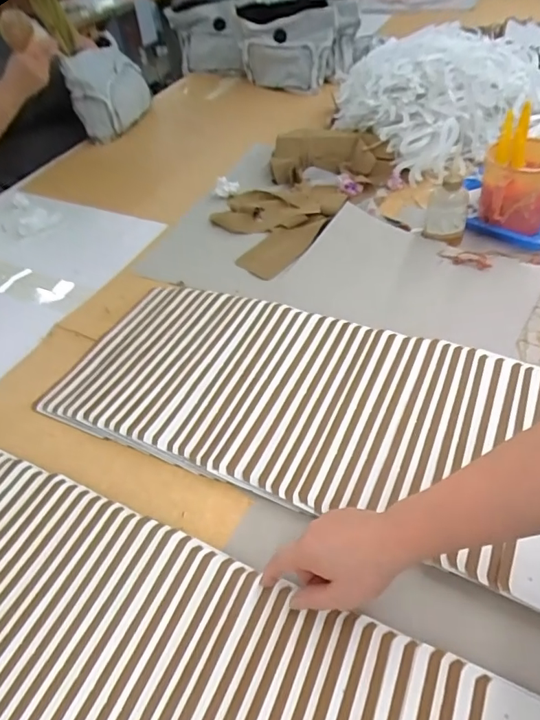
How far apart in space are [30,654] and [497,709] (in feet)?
1.327

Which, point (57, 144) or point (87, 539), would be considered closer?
point (87, 539)

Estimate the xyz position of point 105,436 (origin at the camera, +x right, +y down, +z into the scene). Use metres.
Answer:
(-0.205, 0.095, 0.594)

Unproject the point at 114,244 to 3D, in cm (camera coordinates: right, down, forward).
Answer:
(-32.6, -24.3, 100.0)

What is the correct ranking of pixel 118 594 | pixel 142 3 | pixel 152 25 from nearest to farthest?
pixel 118 594 < pixel 142 3 < pixel 152 25

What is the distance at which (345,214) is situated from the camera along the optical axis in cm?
83.5

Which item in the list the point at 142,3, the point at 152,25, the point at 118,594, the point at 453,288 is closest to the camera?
the point at 118,594

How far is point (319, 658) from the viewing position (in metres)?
0.413

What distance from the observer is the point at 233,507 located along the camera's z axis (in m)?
0.526

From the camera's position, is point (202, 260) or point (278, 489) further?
point (202, 260)

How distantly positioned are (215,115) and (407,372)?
3.501 feet

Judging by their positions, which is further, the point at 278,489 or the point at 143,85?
the point at 143,85

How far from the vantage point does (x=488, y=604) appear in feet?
1.443

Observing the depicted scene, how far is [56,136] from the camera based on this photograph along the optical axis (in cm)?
128.8

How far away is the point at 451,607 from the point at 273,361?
357mm

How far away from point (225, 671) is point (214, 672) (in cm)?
1.0

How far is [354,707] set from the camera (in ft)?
1.283

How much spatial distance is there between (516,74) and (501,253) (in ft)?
1.554

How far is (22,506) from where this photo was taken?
0.534m

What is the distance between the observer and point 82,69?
1030 millimetres

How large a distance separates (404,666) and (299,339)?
0.409 metres

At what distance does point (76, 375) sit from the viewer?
667mm

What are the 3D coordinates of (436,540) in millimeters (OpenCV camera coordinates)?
(129, 139, 369)
